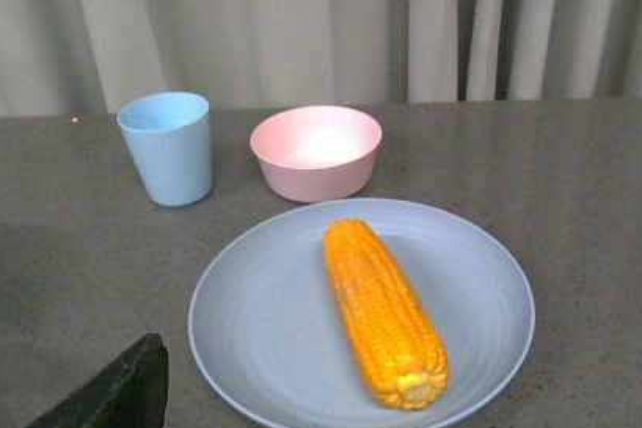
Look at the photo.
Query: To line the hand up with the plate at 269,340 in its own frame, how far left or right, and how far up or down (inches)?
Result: 3.0 inches to the left and 8.3 inches down
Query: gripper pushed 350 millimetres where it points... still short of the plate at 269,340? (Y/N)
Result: N
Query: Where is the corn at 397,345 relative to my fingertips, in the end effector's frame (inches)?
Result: 0.2 inches to the right, 6.8 inches down and 7.4 inches forward
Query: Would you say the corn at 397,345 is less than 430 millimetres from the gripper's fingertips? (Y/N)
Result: Y
